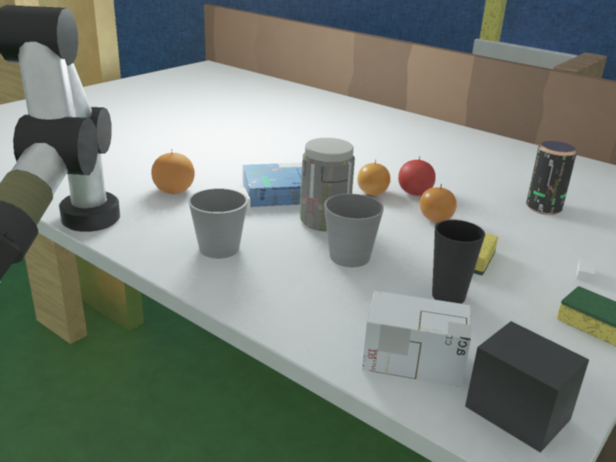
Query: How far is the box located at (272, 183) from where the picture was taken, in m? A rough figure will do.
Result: Roughly 1.16 metres.
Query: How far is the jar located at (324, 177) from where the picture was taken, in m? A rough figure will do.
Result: Roughly 1.04 metres.
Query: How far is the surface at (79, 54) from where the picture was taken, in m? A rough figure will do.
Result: Roughly 1.96 metres.
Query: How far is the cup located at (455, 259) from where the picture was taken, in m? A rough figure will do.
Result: Roughly 0.86 metres.
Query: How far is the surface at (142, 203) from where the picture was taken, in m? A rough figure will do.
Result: Roughly 1.15 metres.
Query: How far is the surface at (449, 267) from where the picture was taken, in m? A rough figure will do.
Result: Roughly 0.87 metres.
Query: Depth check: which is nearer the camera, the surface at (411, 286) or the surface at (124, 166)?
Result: the surface at (411, 286)
